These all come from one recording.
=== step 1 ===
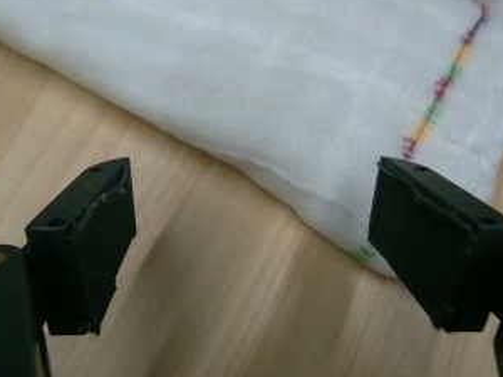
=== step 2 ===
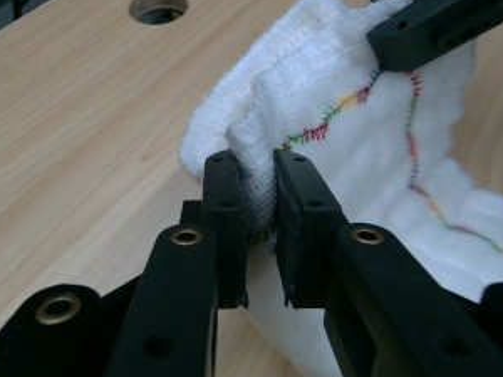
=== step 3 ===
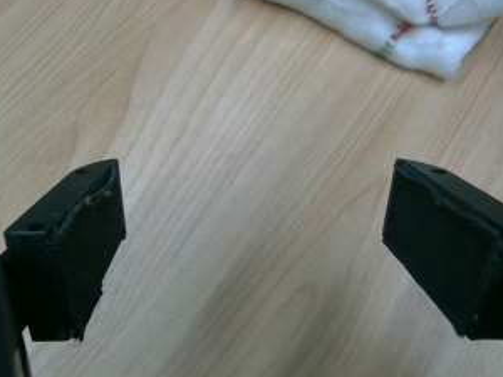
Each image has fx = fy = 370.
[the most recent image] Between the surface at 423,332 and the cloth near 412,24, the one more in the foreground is the surface at 423,332.
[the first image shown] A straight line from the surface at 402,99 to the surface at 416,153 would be 2.2 cm long.
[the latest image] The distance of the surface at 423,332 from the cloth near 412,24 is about 12.3 cm.
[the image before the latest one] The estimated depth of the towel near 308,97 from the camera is 12.1 cm.
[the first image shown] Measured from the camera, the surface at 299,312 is 10.9 cm away.
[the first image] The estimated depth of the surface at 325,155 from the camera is 12.6 cm.
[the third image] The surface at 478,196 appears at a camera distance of 8.0 cm.
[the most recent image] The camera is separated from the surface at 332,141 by 15.4 cm.
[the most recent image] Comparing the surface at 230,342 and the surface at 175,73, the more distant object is the surface at 175,73.
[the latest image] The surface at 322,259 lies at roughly 13.4 cm from the camera.
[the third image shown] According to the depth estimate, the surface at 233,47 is 18.0 cm from the camera.
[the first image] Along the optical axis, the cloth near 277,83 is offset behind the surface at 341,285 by 2.2 cm.
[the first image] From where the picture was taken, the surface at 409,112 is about 13.9 cm away.
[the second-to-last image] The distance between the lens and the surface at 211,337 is 5.6 cm.
